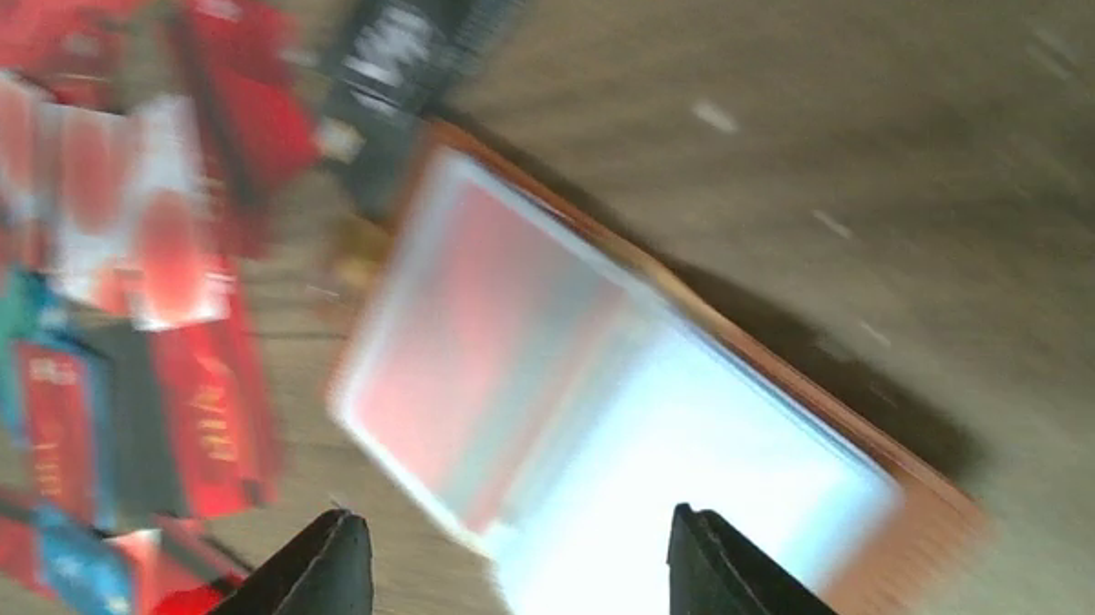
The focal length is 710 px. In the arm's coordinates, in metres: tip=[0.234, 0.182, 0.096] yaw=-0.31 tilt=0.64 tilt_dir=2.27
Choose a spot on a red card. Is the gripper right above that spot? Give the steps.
Red card: at (59, 420)
Where the gripper would land: (699, 421)
Offset right in the image ≈ -0.320 m
Offset up in the image ≈ -0.054 m
Image right, in the arm's axes = (cos(yaw), sin(yaw)) = (cos(-0.31), sin(-0.31)) = (0.952, -0.305)
Image up, in the arm's axes = (-sin(yaw), cos(yaw)) = (0.305, 0.952)
Move = offset right × image right + offset up × image up = -0.320 × (0.952, -0.305) + (-0.054) × (0.305, 0.952) = (-0.321, 0.046) m
Goal = tip + move = (0.234, 0.182) + (-0.321, 0.046) = (-0.087, 0.228) m
Distance to move = √((-0.321)² + 0.046²) = 0.324 m
Lined up (within 0.02 m)? 0.324 ≥ 0.02, so no
